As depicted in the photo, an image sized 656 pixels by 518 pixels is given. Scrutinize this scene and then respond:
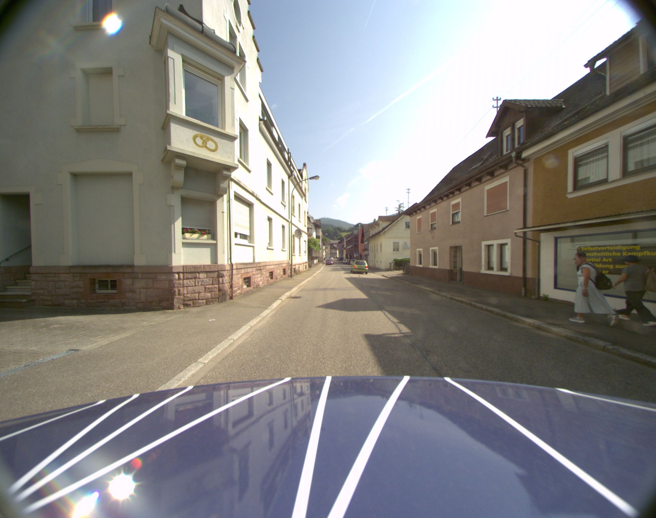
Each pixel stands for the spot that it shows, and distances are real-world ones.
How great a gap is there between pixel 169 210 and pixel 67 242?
3261 millimetres

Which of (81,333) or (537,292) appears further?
(537,292)

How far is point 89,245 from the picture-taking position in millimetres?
7012

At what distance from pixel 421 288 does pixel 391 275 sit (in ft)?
29.5

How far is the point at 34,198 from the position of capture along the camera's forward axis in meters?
6.82

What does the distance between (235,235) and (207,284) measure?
99.7 inches

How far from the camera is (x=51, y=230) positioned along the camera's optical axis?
22.4 feet

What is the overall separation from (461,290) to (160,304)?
1262 centimetres

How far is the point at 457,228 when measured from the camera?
13.3m

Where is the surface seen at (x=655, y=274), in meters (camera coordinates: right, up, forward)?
(7.15, -0.28, 5.05)

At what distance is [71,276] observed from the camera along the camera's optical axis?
6.81m

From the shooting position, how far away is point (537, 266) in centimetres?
825

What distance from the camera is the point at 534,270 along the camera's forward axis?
8328mm

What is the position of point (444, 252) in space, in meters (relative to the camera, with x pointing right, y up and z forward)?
(7.40, 0.56, 14.80)

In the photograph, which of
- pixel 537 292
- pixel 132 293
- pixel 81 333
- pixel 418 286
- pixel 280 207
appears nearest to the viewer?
pixel 81 333

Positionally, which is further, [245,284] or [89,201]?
[245,284]

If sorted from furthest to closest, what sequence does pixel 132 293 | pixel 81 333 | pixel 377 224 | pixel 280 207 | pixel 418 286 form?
pixel 377 224
pixel 280 207
pixel 418 286
pixel 132 293
pixel 81 333

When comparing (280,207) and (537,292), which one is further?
(280,207)

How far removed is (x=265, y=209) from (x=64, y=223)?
7.34 metres

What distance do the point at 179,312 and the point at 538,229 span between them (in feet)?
40.2

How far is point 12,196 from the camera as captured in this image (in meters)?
6.87

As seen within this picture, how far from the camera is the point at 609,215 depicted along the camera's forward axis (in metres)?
6.12

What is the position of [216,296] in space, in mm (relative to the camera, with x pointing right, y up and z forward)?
(-3736, -1151, 7608)
